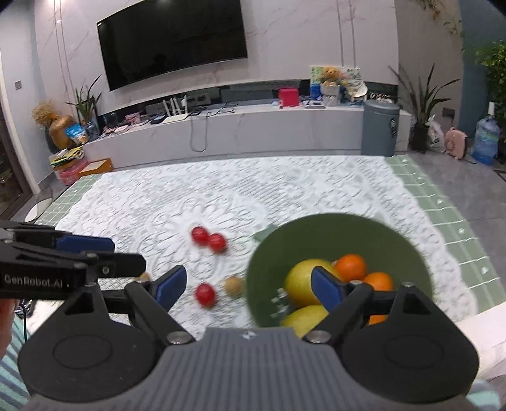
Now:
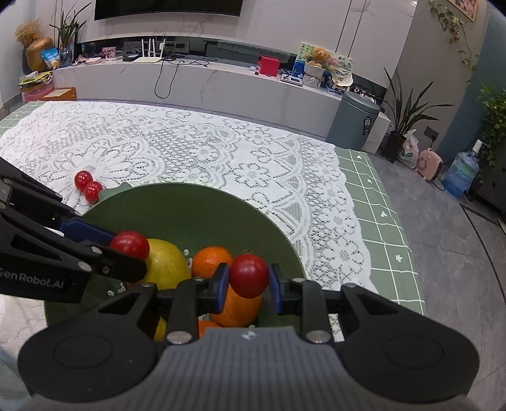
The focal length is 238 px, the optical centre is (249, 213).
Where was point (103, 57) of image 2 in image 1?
[129, 124]
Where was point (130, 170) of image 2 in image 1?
[237, 219]
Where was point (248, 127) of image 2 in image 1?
[312, 161]
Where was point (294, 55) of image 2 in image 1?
[306, 80]
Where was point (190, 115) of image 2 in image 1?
[259, 161]
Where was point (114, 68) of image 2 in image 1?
[144, 133]
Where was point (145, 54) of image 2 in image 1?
[171, 114]
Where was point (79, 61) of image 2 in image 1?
[106, 132]
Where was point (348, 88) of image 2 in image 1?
[365, 96]
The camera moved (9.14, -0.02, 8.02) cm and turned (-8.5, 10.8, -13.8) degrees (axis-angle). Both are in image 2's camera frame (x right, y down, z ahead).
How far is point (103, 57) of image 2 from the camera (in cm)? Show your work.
Match in image 1: (129, 124)
Lens distortion: too large to triangulate
Estimated depth: about 140.1 cm
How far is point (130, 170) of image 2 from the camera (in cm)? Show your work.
Match in image 1: (237, 219)
Lens distortion: too large to triangulate
Estimated depth: about 33.8 cm
